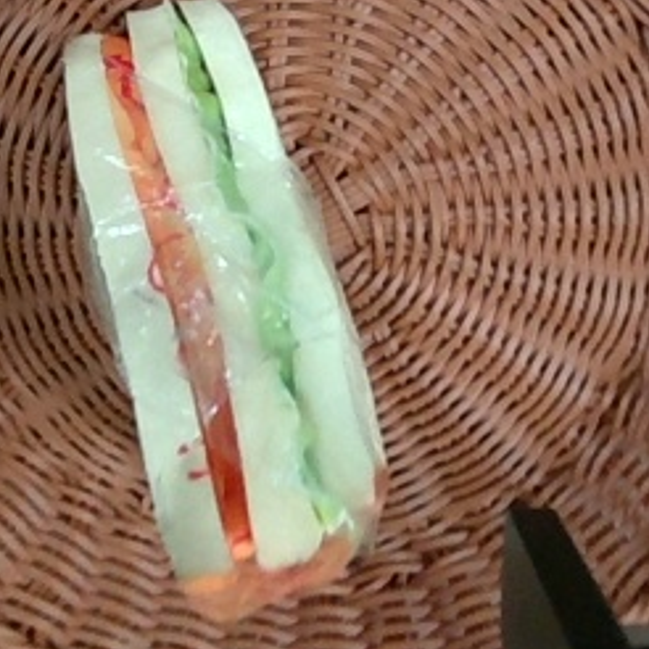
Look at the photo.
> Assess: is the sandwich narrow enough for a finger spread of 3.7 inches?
yes
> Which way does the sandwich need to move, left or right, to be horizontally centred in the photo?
right
